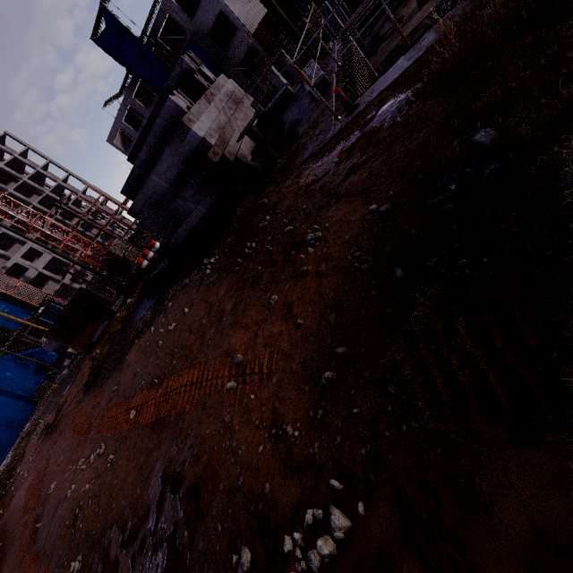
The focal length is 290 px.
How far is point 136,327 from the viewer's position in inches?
444

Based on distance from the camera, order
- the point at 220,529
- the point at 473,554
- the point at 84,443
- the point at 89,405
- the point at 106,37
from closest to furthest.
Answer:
the point at 473,554
the point at 220,529
the point at 84,443
the point at 89,405
the point at 106,37

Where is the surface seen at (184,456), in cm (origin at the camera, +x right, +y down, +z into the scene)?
(-119, 198, 334)

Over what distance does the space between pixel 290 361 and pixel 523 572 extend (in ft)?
6.74

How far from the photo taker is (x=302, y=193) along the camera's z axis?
5.12 m

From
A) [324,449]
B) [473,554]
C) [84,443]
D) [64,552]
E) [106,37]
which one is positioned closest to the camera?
[473,554]

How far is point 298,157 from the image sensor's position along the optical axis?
6.43m

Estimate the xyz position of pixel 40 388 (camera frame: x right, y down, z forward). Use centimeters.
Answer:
(-3801, 1572, 4431)

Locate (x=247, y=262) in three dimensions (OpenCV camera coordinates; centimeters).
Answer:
(-74, -45, 542)

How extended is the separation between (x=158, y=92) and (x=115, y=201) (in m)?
41.0

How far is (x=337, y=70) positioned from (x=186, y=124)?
462cm

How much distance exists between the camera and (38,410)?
34188 mm

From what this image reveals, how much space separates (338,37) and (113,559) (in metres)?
15.1

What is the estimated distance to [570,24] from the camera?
2.35m

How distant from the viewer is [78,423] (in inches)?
386

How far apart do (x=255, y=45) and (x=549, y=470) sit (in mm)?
40387

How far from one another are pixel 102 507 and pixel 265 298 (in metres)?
4.20

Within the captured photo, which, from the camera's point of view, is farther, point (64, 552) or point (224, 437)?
point (64, 552)

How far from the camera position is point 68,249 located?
199 feet

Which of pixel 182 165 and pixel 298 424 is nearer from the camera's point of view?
pixel 298 424

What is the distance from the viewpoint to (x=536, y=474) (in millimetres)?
1269

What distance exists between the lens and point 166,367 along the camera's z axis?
5.96 meters

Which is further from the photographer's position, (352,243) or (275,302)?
(275,302)
